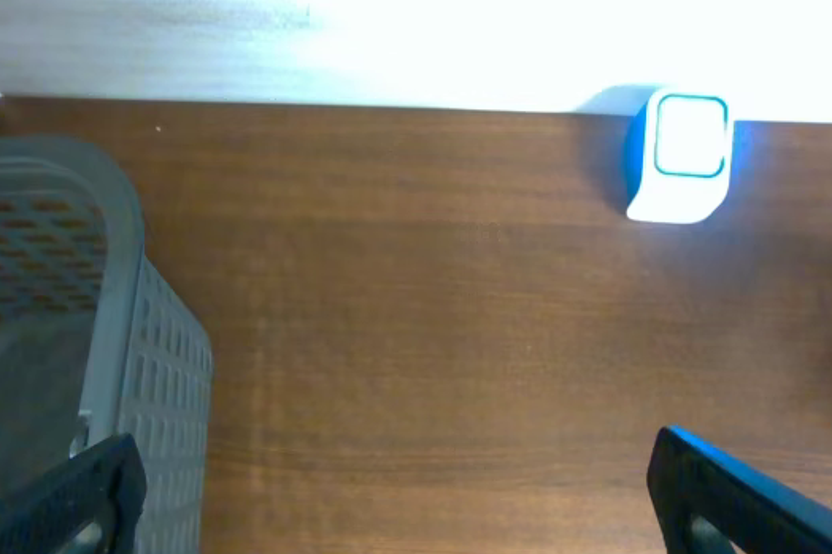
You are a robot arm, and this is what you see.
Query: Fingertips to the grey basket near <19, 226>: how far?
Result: I estimate 37.2 centimetres.
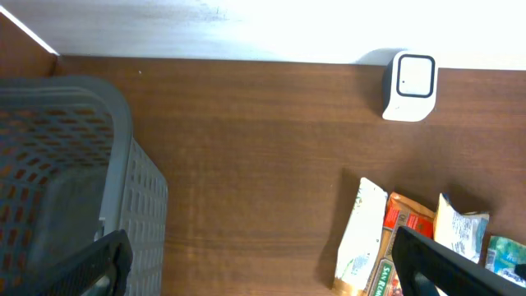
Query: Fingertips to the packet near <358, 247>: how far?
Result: I estimate 43.3 centimetres.
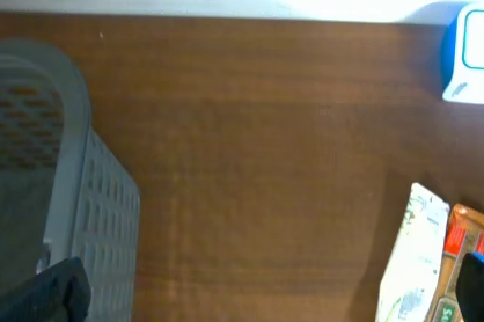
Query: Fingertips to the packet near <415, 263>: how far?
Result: I estimate 43.5 centimetres.
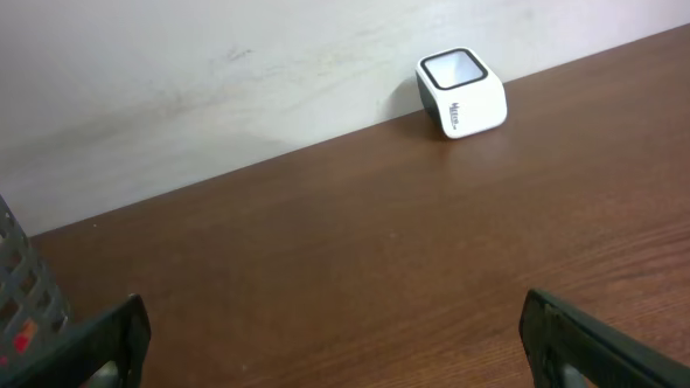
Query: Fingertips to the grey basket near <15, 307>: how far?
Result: I estimate 32.1 centimetres.
